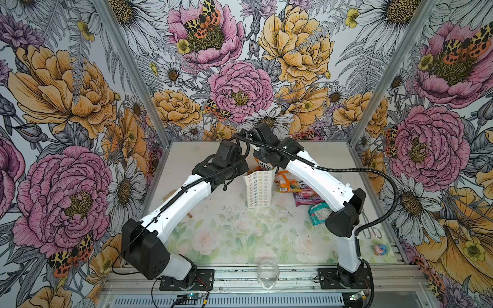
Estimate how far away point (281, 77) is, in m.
0.957
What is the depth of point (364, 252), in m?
0.826
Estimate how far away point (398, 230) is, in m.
0.898
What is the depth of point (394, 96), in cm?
92.4
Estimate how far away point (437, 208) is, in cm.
71.4
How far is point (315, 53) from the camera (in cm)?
87.6
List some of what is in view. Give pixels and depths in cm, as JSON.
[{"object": "small colourful toy", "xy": [381, 250], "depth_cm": 77.4}, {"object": "clear glass bowl", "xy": [268, 270], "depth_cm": 78.9}, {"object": "aluminium front rail", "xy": [304, 286], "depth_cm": 74.5}]
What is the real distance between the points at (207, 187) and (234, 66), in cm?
64.8
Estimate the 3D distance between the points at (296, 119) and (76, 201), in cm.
104.7
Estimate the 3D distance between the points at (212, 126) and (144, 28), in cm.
55.2
